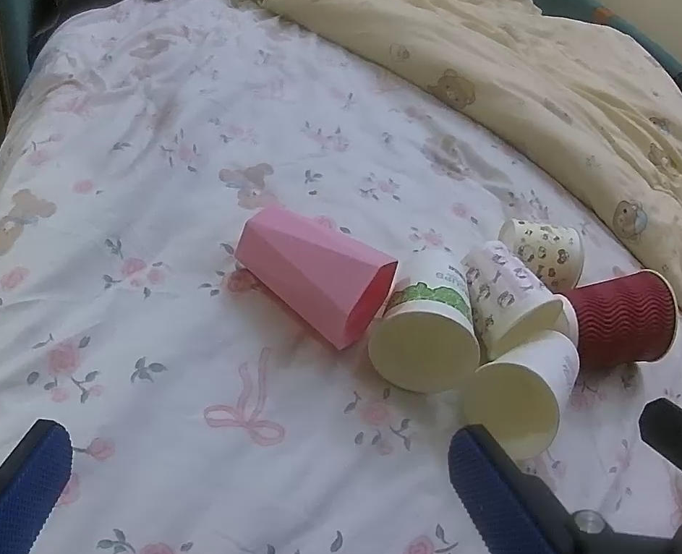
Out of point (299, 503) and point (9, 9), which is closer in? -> point (299, 503)
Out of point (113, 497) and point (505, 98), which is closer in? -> point (113, 497)
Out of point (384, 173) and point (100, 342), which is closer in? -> point (100, 342)
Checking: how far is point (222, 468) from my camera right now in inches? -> 8.6 inches
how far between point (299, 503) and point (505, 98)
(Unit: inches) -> 20.8 inches
